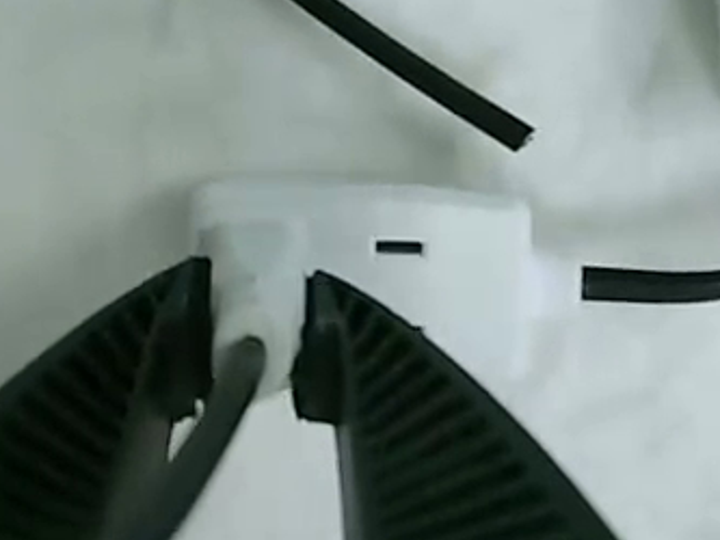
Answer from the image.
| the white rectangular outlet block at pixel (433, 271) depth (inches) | 5.8 |
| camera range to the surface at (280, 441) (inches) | 6.5 |
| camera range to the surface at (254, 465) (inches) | 6.5 |
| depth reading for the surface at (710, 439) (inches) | 6.4 |
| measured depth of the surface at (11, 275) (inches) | 6.5 |
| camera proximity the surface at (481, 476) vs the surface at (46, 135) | surface at (481, 476) |
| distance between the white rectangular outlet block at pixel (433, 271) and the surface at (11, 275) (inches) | 2.8 |
